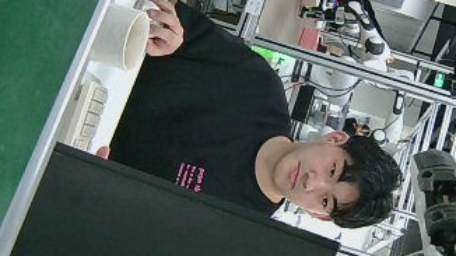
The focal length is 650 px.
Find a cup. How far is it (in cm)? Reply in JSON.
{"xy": [120, 39], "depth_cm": 82.5}
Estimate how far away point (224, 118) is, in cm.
137.7
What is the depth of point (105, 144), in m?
1.124
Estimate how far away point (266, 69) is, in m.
1.424
